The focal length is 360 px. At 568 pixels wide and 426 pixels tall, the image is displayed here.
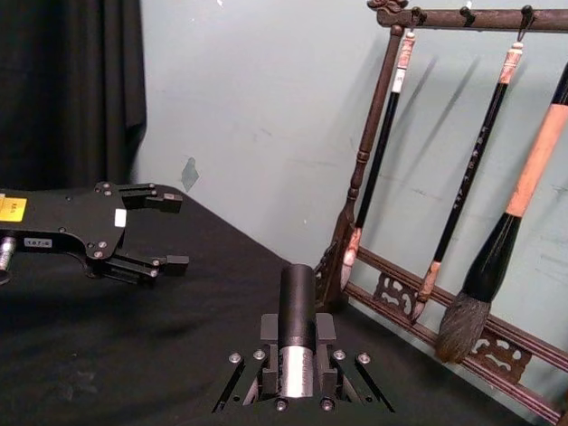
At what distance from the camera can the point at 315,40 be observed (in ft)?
1.557

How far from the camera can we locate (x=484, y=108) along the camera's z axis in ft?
1.109

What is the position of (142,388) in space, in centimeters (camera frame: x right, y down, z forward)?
(-12.0, 14.9, 30.0)

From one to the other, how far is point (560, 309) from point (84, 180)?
3.100ft

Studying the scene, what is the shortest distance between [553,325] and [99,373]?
15.89 inches

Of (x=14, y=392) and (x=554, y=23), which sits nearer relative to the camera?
(x=554, y=23)

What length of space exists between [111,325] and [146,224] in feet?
0.827

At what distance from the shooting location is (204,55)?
66.2 centimetres

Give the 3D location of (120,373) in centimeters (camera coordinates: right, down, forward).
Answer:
(-14.3, 14.1, 30.9)

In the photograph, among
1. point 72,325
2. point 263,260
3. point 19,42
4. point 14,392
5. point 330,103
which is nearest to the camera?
point 14,392

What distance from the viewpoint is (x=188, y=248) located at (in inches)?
21.32

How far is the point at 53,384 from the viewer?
288 millimetres

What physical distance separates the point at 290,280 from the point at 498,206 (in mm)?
270

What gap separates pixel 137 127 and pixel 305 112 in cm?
58.1

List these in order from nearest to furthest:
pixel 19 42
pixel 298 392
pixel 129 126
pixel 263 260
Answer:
pixel 298 392 → pixel 263 260 → pixel 19 42 → pixel 129 126

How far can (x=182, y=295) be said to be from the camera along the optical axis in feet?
1.411

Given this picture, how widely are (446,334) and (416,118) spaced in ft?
0.729

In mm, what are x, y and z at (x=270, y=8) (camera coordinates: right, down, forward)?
(-19, -305, 526)

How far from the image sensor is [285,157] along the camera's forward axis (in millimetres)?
538

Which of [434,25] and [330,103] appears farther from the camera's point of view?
[330,103]

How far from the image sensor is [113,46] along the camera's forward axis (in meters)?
0.800

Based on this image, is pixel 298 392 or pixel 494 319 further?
pixel 494 319

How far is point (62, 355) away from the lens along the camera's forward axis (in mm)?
315
